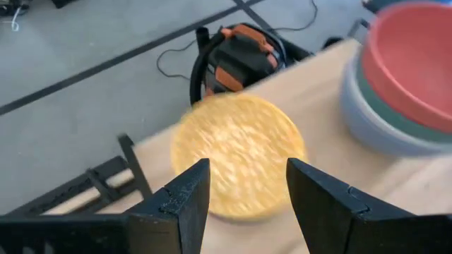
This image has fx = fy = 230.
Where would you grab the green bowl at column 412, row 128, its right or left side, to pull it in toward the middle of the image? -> left
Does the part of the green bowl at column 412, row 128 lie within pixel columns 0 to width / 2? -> no
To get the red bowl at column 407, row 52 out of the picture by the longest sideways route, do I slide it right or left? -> left
